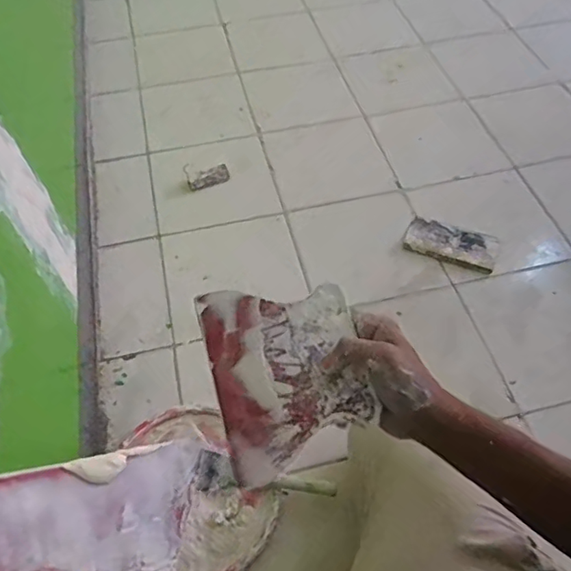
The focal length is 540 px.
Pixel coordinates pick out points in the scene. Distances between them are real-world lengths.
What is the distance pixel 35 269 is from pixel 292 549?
1.919 feet

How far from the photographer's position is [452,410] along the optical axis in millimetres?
441

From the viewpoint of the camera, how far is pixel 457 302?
110.0cm

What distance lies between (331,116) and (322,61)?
19.4cm

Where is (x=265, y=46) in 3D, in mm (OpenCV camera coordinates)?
(-59, -729, 1646)

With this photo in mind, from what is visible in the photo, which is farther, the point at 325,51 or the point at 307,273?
the point at 325,51

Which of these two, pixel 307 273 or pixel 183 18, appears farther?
pixel 183 18

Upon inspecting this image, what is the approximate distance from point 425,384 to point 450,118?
3.828ft

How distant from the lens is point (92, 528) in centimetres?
38.0

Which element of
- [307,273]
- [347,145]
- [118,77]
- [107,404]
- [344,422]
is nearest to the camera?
[344,422]

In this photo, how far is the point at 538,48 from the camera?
6.830 feet

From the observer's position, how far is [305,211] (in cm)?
128.3

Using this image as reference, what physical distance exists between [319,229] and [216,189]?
0.28 m

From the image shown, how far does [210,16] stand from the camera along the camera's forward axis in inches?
73.25

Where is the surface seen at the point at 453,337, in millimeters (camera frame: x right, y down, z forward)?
(328, 101, 1056)

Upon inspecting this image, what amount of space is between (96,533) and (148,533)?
0.130ft

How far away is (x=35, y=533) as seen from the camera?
35.7 cm

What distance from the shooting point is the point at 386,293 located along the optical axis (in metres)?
1.18

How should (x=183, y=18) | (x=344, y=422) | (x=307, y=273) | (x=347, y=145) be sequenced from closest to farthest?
(x=344, y=422) < (x=307, y=273) < (x=347, y=145) < (x=183, y=18)

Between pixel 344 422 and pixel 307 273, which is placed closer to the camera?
pixel 344 422

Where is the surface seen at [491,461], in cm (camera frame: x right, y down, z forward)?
(17.0, 14.6, 44.7)

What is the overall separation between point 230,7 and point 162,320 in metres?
1.28

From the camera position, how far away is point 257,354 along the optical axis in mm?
475
